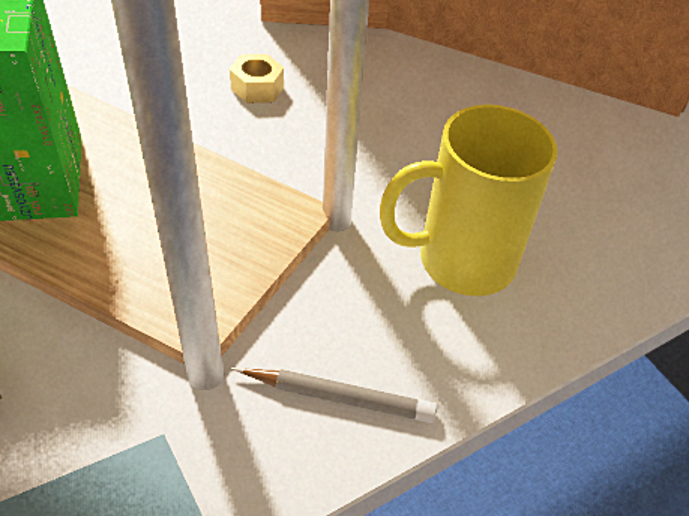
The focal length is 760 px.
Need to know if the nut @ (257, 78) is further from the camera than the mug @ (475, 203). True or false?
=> True
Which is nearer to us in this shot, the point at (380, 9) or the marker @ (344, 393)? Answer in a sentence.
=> It's the marker @ (344, 393).
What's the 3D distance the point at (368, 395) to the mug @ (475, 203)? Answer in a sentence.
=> The distance is about 0.136 meters.
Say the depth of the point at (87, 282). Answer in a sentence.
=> It's roughly 0.509 meters from the lens.
